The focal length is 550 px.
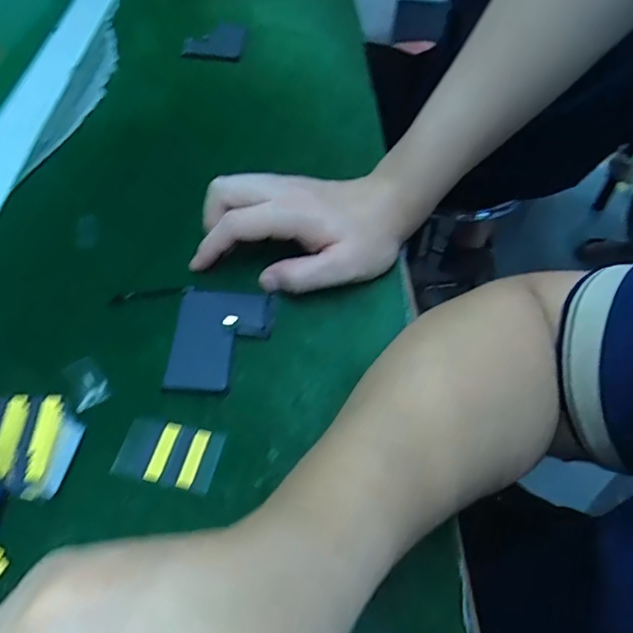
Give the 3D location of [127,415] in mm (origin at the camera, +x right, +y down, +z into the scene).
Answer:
(-103, 54, 296)

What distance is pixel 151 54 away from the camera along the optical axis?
56.8 centimetres

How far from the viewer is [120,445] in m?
0.28

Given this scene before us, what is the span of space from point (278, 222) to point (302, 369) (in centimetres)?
9.7

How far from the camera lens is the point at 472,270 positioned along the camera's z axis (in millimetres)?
1175

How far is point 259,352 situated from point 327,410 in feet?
0.18

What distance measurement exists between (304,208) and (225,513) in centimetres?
19.2

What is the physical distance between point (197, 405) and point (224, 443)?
0.03 m

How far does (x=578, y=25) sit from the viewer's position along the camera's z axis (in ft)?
1.04

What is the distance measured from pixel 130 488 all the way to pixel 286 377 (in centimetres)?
10.4

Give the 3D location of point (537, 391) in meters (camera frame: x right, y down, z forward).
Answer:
(0.102, 0.035, 0.253)

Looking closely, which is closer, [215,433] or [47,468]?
[47,468]

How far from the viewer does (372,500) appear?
0.555ft

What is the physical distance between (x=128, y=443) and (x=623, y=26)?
38.7 centimetres

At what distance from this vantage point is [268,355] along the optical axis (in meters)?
0.33

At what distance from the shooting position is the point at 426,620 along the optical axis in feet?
0.80

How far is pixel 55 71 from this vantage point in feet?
1.82

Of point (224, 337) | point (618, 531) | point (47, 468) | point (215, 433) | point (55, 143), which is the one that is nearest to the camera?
point (618, 531)

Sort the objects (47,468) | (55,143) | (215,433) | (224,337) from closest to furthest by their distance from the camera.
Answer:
(47,468), (215,433), (224,337), (55,143)

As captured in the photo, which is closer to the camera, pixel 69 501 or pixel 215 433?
pixel 69 501

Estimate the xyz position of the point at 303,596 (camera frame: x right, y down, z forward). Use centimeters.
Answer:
(-0.3, 7.1, 13.8)

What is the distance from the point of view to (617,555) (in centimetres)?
23.7
